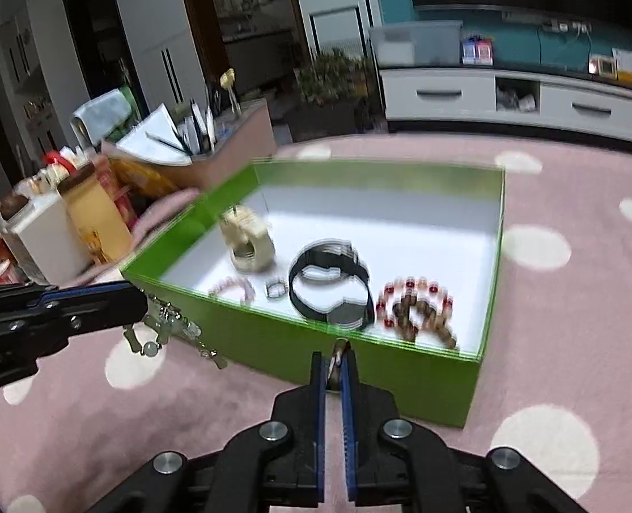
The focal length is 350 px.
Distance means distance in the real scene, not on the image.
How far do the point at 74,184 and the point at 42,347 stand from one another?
0.360 m

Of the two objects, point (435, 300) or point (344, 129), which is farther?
point (344, 129)

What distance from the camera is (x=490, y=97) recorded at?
1477mm

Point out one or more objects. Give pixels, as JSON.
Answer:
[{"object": "small round ring", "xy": [339, 350]}]

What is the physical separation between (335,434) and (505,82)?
189.5 centimetres

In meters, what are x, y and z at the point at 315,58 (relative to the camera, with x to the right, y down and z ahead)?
(-0.018, -1.193, 1.863)

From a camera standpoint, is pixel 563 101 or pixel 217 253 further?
pixel 563 101

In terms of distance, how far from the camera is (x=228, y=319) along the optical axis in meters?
0.208

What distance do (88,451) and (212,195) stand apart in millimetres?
272

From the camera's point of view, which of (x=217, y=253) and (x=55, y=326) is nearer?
(x=55, y=326)

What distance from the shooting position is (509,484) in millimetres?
52

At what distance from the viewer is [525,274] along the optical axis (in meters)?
0.260

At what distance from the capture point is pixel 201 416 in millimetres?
221

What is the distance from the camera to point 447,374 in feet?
0.478

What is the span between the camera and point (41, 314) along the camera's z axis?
105 mm

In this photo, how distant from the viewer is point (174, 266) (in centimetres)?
31.4

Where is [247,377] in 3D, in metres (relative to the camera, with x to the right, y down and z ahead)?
(-0.050, 0.088, 0.241)

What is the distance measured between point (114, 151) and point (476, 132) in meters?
1.758
